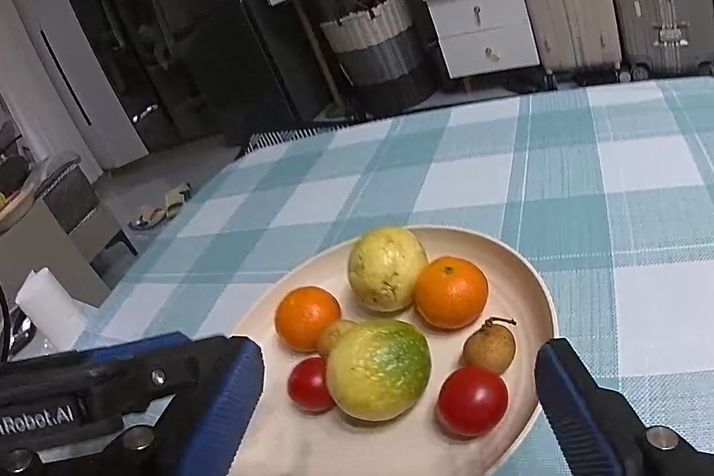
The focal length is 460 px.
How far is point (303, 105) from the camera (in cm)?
203.1
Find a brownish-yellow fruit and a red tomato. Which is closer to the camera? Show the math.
Brownish-yellow fruit: pixel (490, 347), depth ~ 21.6 cm
Red tomato: pixel (474, 397), depth ~ 19.4 cm
Comparison: 19.4 < 21.6
Closer to the camera: red tomato
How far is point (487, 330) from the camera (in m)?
0.223
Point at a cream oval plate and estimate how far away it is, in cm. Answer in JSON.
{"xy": [318, 474], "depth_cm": 21.2}
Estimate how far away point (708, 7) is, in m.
1.142
